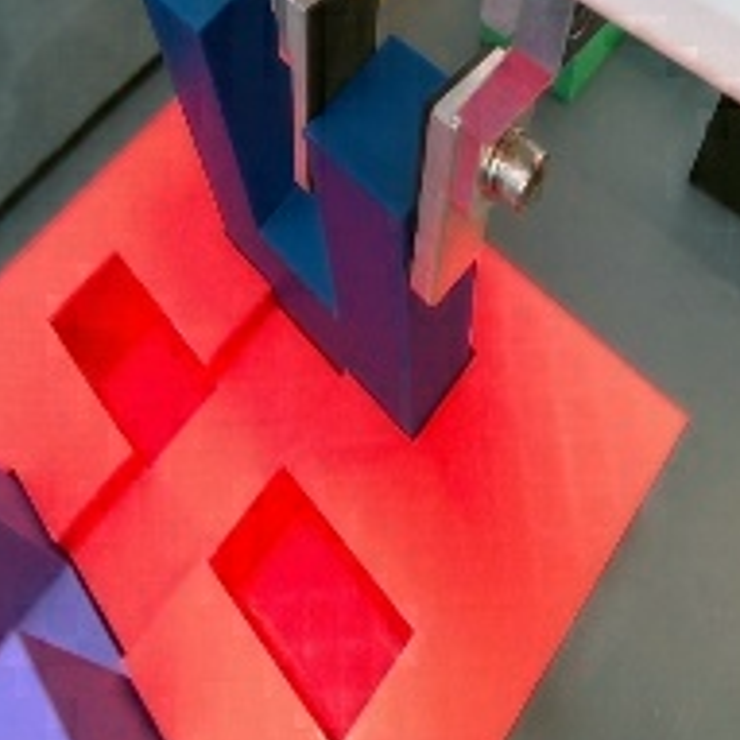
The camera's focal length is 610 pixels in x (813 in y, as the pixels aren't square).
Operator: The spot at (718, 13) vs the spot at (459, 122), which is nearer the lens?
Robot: The spot at (718, 13)
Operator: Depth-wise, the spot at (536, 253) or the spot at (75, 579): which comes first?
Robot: The spot at (75, 579)
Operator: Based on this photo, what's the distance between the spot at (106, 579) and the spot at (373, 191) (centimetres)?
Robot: ~14.7 cm
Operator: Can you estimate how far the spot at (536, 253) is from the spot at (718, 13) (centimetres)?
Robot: ~23.6 cm
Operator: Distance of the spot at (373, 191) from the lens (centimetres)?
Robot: ~12.8 cm
